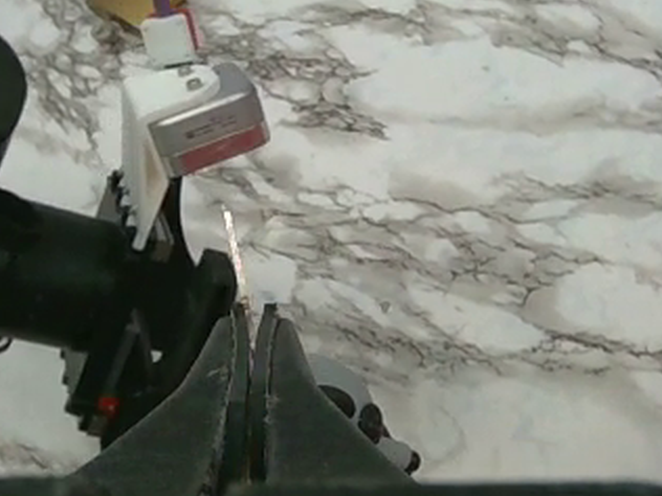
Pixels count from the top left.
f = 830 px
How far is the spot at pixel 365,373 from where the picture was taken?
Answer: 0.444m
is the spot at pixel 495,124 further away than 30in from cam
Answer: no
